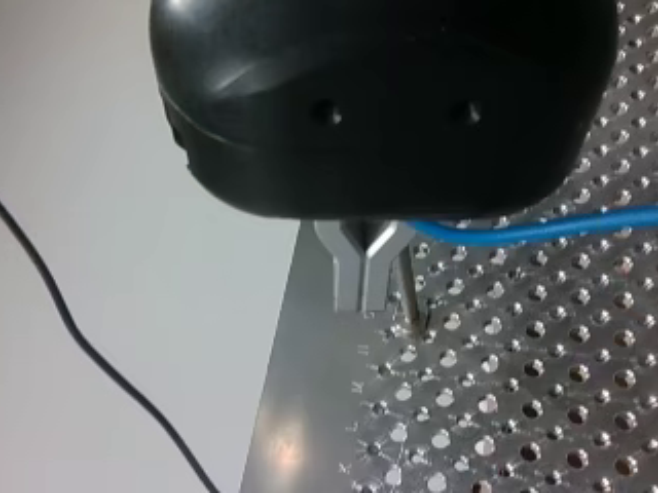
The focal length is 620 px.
### Now find how far point [356, 450] is from point [447, 325].
A: 8 cm B: 2 cm C: 4 cm D: 17 cm
A

### whether point [356, 450] is farther from the viewer than point [644, 31]
A: Yes B: No
B

### Looking at this photo, what's the depth of point [447, 325]?
A: 21 cm B: 33 cm
B

### what depth is point [599, 266] at
A: 32 cm B: 107 cm C: 59 cm D: 194 cm
A

### the depth at point [523, 286]?
A: 68 cm B: 32 cm
B

### What is the distance between the camera and point [389, 465]?
A: 16 cm B: 8 cm C: 5 cm D: 29 cm
D

